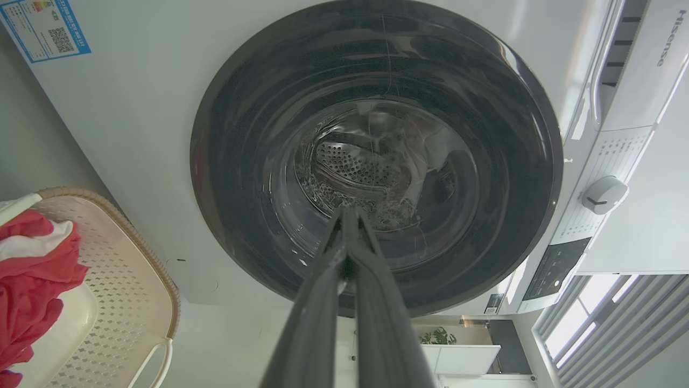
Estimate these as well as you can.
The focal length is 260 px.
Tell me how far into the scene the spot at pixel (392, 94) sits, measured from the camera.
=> 30.1 cm
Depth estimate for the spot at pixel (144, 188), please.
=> 43.8 cm
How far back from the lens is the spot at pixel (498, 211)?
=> 35.2 cm
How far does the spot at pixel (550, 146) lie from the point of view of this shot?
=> 28.0 cm
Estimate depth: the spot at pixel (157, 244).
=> 52.0 cm
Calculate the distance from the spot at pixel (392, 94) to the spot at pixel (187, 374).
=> 82.9 cm
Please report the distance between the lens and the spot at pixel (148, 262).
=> 41.7 cm
